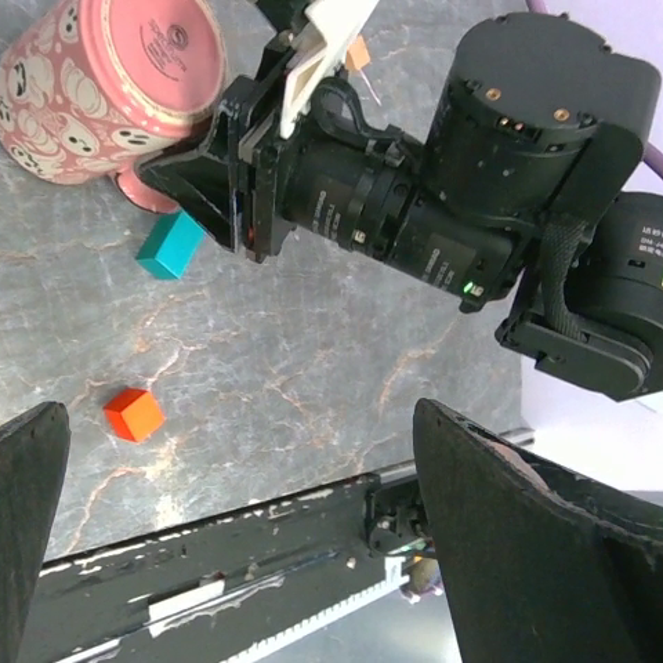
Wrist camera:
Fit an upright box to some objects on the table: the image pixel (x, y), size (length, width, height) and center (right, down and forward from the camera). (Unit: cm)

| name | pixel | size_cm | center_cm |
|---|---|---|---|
| orange cube | [134, 413] | [2.9, 2.9, 2.4] | [-13.3, 5.5, 38.3] |

